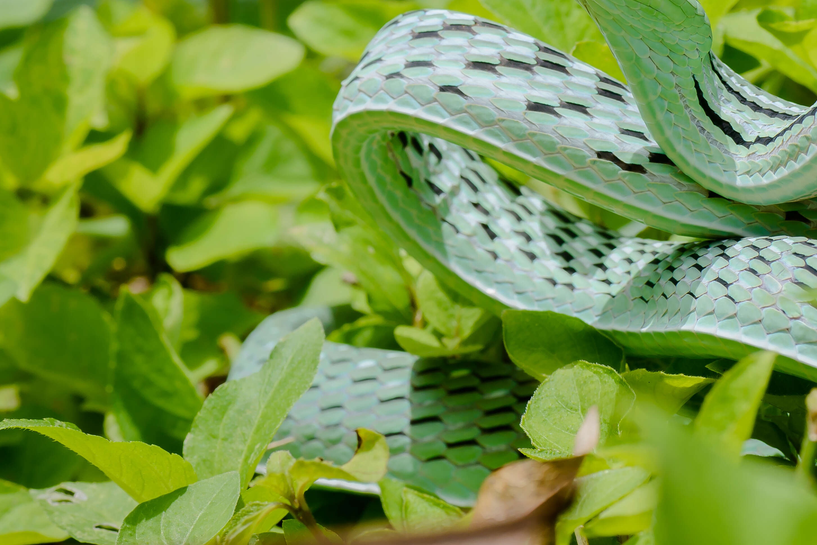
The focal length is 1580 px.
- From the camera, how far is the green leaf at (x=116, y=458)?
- I'd say 296 millimetres.
